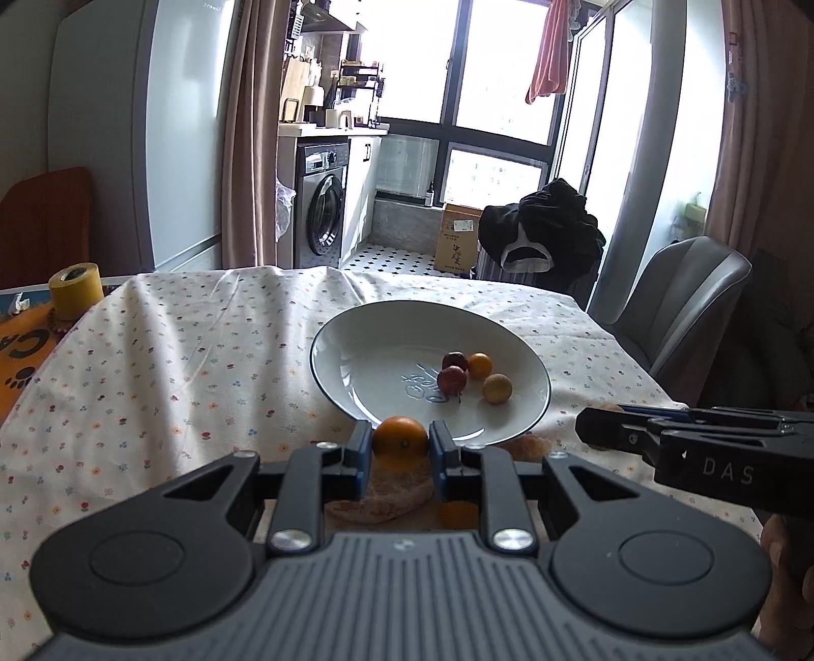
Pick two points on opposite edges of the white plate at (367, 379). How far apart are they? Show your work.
True size ≈ 20.6 cm
Edge pixels: (311, 346), (552, 394)
Size in pixels = √((552 − 311)² + (394 − 346)²) = 246 px
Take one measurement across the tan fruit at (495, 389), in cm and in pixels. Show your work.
True size ≈ 2.8 cm
Edge pixels: (481, 394), (511, 384)
Size in pixels = √((511 − 481)² + (394 − 384)²) = 32 px
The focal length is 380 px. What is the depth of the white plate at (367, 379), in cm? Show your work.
Distance from the camera = focal length × true size ÷ size in pixels = 380 × 20.6 ÷ 246 = 31.8 cm
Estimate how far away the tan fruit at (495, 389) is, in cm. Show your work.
Distance from the camera = focal length × true size ÷ size in pixels = 380 × 2.8 ÷ 32 = 33.2 cm
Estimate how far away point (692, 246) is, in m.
0.935
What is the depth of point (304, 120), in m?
1.810
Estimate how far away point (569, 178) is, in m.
2.047
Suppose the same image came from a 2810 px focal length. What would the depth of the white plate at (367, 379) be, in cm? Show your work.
Distance from the camera = focal length × true size ÷ size in pixels = 2810 × 20.6 ÷ 246 = 235.3 cm
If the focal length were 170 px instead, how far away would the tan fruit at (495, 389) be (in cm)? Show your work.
Distance from the camera = focal length × true size ÷ size in pixels = 170 × 2.8 ÷ 32 = 14.9 cm
